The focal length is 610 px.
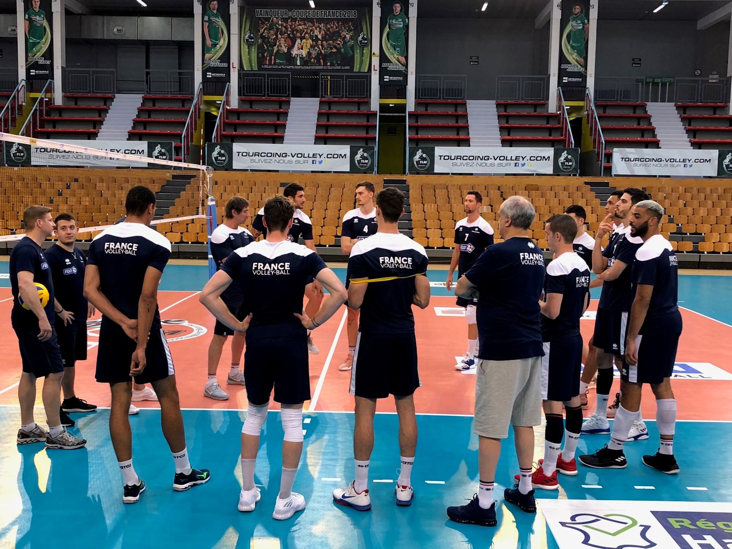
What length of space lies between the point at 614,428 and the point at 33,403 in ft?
14.5

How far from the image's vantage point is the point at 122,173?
59.9ft

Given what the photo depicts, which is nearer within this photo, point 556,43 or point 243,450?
point 243,450

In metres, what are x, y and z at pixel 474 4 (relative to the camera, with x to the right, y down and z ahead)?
(4.57, -11.37, 25.89)

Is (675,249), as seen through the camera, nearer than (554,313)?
No

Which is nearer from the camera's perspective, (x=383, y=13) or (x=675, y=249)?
(x=675, y=249)

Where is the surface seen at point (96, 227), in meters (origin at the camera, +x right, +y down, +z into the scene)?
(-3.38, -0.59, 7.71)

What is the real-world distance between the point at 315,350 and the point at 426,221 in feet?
37.4

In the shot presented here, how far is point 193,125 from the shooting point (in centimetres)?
2355

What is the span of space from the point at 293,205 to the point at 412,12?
23.2m

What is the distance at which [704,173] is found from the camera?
19.4m

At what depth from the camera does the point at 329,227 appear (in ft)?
57.0

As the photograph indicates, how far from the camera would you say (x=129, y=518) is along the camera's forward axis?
364cm

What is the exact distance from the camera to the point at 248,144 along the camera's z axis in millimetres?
19328

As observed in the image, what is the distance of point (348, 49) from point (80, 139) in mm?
11236

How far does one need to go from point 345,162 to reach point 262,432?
15395 mm

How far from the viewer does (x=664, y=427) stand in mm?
4438

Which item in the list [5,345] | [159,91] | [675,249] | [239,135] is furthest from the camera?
[159,91]

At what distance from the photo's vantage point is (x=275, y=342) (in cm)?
356

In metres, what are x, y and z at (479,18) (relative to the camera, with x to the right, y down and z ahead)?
(5.12, -11.51, 27.61)

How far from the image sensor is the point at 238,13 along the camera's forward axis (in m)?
24.9

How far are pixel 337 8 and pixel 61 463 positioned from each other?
25.2 metres

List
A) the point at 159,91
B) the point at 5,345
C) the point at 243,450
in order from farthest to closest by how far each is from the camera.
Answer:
the point at 159,91, the point at 5,345, the point at 243,450
